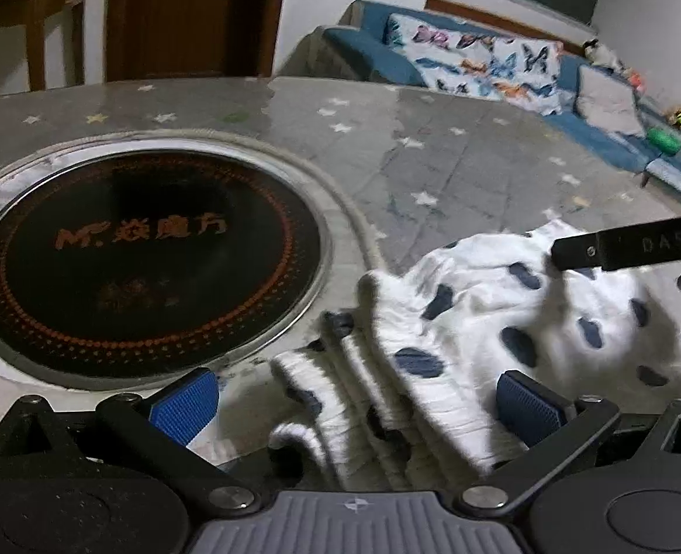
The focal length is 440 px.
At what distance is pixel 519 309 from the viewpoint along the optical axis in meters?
0.180

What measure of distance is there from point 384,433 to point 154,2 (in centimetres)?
231.2

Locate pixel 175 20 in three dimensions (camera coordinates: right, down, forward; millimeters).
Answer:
(-847, -1280, 1794)

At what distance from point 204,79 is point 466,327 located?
46.0cm

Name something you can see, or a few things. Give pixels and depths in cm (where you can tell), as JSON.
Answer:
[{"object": "grey star-patterned table", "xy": [414, 137], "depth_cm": 42.1}, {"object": "round black induction cooktop", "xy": [145, 254], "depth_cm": 22.3}, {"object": "wooden side table", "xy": [5, 9]}]

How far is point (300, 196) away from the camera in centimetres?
29.7

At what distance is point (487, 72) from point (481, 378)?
226.7 centimetres

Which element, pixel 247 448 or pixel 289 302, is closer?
pixel 247 448

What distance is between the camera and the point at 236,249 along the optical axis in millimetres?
240

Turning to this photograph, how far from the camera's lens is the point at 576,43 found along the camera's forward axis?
260.3 cm

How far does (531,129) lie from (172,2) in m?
1.991

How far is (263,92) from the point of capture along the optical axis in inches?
18.26

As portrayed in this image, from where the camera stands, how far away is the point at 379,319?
151 mm

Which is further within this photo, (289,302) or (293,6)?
(293,6)

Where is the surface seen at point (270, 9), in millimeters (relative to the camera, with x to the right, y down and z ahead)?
(-341, -1260, 1749)

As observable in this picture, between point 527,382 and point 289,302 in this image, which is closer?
point 527,382

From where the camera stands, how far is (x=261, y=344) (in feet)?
0.622

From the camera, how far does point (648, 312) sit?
219 millimetres
